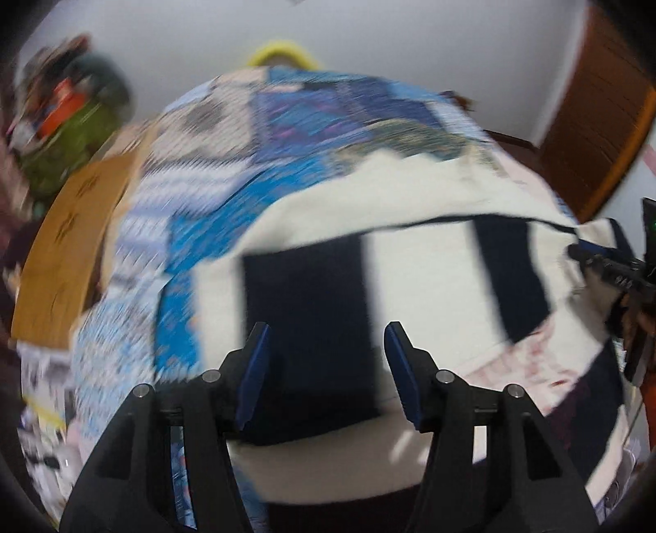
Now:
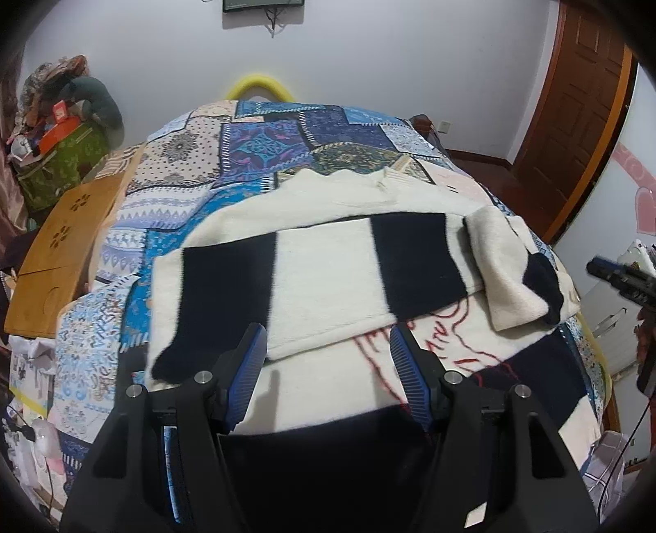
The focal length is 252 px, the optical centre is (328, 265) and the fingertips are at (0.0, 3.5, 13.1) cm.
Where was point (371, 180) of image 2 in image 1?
[453, 171]
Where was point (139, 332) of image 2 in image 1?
[184, 362]
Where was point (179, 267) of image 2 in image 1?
[238, 282]
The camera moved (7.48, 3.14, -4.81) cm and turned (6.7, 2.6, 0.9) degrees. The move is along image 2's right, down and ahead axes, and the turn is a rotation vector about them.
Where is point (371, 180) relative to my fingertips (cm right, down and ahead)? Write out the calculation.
In image 1: (453, 171)
Lens distortion: too large to triangulate
Depth by eye ~ 31.6 cm
Right of the camera ~ 5.7 cm
Down from the camera ~ -11.2 cm
From the fingertips = (right, down, depth) - fingertips = (5.7, -11.2, 31.6) - (0.0, 3.5, 13.1) = (5.7, -14.7, 18.5) cm
Between the fingers? no
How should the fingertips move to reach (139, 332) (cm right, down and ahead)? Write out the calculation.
In image 1: (184, 362)
Lens distortion: large, but it has little effect on this depth
Without the rotation = (184, 362) rotated by (-6.7, -2.6, -0.9) degrees = (162, 404)
Disparity in y = 404 - 332 = 72 px
Pixels from centre = 404 - 265 = 139 px
Depth = (focal length * move down - pixels from centre * move ahead) / disparity = (252 * 3.14 - 139 * (-4.81)) / 72 = (791.28 - (-668.59)) / 72 = 1459.87 / 72 = 20.3 cm
Right of the camera ~ -19.8 cm
Down from the camera ~ 7.1 cm
From the fingertips = (right, down, depth) - fingertips = (-19.8, 7.1, 20.3) - (0.0, 3.5, 13.1) = (-19.8, 3.6, 7.2) cm
Between the fingers? no
